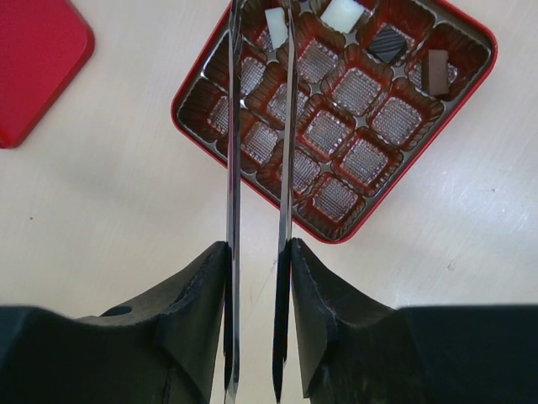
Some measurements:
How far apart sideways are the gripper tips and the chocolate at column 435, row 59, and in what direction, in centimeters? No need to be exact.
Right 13 cm.
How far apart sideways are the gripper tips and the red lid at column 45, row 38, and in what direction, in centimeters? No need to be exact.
Left 24 cm.
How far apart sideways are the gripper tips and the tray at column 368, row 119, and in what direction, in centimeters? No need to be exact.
Right 9 cm.
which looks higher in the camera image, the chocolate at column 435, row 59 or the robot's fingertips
The chocolate at column 435, row 59.
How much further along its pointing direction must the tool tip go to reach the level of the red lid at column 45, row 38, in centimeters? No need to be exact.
About 29 cm.
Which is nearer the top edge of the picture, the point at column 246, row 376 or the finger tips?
The finger tips.
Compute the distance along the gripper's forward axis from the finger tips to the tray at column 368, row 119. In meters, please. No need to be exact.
About 0.15 m.
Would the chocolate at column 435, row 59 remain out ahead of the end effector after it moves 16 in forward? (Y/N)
N.
